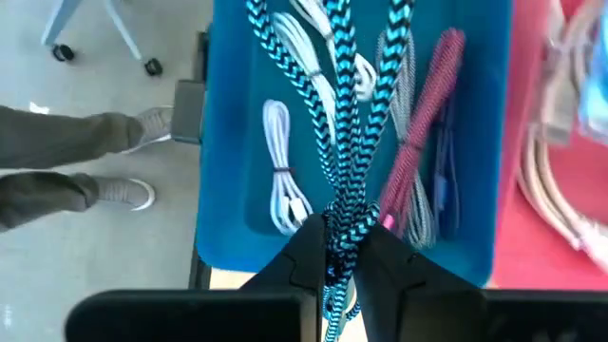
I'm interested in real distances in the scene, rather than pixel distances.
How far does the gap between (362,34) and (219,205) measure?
0.18m

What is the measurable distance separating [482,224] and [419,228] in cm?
4.7

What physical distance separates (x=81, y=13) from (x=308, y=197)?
146.6 centimetres

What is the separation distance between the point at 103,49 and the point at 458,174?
142.7 centimetres

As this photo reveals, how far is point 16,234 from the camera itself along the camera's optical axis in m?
1.25

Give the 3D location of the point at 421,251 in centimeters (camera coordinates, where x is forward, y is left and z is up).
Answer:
(23.1, -8.7, -5.9)

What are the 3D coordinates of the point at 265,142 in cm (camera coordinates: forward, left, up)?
(26.4, 3.4, 2.6)

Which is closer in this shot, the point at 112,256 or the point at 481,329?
the point at 481,329

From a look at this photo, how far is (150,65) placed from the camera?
45.76 inches

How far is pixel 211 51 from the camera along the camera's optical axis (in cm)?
20.3

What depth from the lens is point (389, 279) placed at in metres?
0.06

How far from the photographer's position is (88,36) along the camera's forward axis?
3.979 feet

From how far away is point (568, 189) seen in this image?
0.23 metres

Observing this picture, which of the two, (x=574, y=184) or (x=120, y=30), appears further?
(x=120, y=30)

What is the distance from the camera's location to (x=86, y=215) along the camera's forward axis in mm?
1218

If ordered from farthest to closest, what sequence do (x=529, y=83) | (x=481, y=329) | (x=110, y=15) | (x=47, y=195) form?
(x=110, y=15), (x=47, y=195), (x=529, y=83), (x=481, y=329)

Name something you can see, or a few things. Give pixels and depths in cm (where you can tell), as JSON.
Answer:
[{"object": "dark red braided cable", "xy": [421, 142]}, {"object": "blue rectangular plastic bin", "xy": [225, 142], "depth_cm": 23.0}, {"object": "grey braided cable", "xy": [402, 95]}, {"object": "bundled white cable", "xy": [283, 171]}, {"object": "black-and-cyan braided USB cable", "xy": [353, 113]}]

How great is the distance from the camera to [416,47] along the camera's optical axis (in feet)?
0.81
